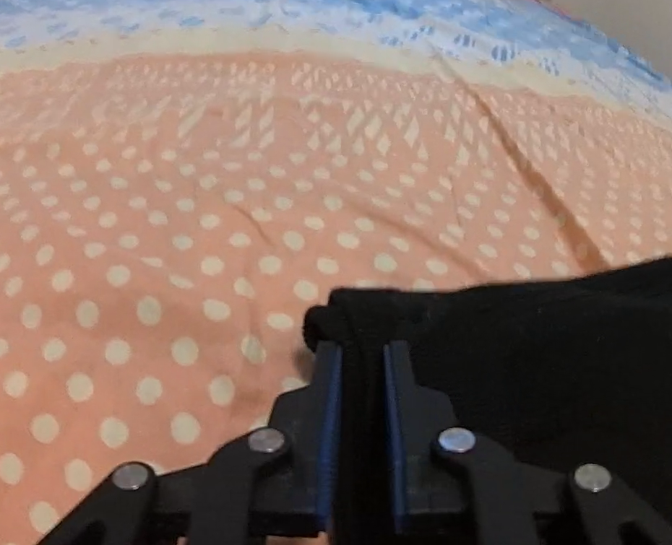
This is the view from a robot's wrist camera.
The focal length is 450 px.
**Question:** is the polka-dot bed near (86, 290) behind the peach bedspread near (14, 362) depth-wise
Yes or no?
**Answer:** Yes

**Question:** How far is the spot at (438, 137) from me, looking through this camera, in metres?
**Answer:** Approximately 0.280 metres.

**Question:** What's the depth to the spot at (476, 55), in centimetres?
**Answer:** The depth is 43.9 centimetres.

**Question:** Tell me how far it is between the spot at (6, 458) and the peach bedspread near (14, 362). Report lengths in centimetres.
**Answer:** They're about 3.5 centimetres apart.

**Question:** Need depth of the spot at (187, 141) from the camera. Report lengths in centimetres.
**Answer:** Estimated at 23.2 centimetres.

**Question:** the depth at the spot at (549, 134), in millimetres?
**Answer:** Depth: 313 millimetres.

